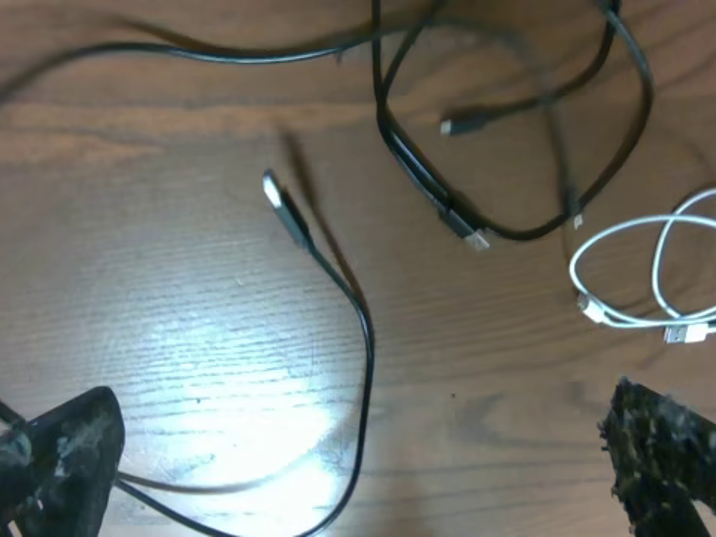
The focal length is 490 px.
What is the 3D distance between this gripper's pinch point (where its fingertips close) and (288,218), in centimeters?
20.0

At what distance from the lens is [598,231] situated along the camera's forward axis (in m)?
0.309

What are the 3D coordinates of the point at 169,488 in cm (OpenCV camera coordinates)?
(-12.3, 14.4, 31.5)

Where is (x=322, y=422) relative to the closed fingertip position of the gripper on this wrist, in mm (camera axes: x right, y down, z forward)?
(-22, 66, 222)

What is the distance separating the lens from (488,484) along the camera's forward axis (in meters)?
0.342

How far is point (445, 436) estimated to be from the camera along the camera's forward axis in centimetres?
32.9

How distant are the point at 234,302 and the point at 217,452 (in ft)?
0.337

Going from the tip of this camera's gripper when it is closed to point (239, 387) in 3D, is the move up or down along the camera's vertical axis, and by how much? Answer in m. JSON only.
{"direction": "down", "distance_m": 0.040}

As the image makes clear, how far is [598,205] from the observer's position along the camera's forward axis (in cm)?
30.5

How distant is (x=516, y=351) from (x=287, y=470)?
17.2 cm

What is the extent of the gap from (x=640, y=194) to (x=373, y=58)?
18.9 cm

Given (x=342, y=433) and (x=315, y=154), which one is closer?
(x=315, y=154)

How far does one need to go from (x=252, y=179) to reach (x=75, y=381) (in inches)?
6.44

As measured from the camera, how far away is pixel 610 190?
0.304 metres

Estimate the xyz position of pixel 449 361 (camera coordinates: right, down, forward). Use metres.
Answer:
(0.060, 0.061, 0.317)

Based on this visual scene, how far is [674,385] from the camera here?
34.2 centimetres

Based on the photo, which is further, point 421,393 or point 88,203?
point 421,393

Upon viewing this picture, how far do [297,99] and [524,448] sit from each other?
0.276 meters

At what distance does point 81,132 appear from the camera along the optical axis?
0.260 m

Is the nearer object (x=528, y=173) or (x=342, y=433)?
(x=528, y=173)

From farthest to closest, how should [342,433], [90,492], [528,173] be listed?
[342,433] → [528,173] → [90,492]

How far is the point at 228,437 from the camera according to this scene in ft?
1.021

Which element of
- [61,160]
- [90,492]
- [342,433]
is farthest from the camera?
[342,433]

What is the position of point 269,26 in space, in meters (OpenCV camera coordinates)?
(-0.048, -0.131, 0.260)

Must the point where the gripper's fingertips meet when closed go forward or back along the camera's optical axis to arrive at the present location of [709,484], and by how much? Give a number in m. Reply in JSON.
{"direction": "back", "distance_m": 0.027}

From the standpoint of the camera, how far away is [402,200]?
0.289 m

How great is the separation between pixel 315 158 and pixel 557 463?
27.0 cm
